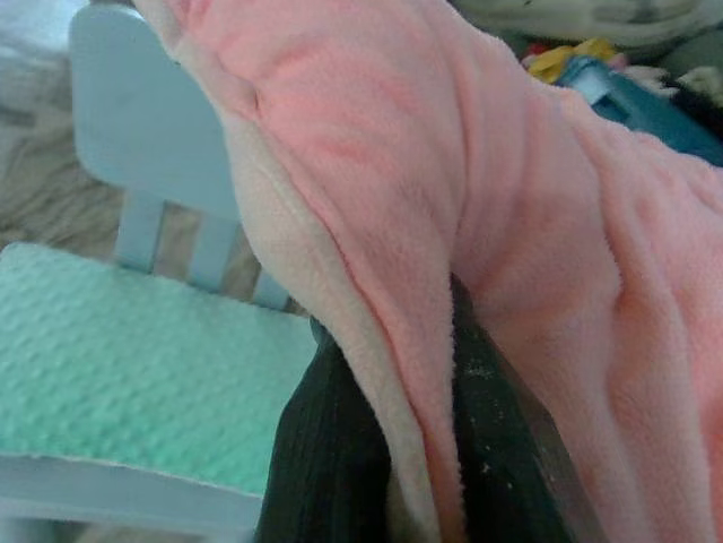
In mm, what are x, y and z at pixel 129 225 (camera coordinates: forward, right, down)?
(588, -303, -60)

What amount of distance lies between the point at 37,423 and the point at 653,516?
0.53m

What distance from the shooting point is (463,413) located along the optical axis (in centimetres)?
5.9

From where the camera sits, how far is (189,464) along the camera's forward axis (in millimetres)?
494

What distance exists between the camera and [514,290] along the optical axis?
0.10 m

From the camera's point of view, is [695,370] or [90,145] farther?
[90,145]

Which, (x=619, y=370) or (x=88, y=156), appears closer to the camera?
(x=619, y=370)

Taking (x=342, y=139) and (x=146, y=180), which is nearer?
(x=342, y=139)

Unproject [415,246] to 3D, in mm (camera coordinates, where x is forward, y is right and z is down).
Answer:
(67, 7, -4)

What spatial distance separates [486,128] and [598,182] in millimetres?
36

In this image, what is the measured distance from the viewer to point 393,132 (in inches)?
3.12

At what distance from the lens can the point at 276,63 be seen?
90mm

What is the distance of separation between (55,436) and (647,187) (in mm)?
538

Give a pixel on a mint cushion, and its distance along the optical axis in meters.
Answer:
[125,362], 0.503 meters

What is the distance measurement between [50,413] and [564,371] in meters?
0.51

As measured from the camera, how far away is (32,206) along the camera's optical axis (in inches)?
41.47

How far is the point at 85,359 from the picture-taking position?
0.49 metres

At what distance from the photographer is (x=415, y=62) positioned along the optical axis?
0.09m
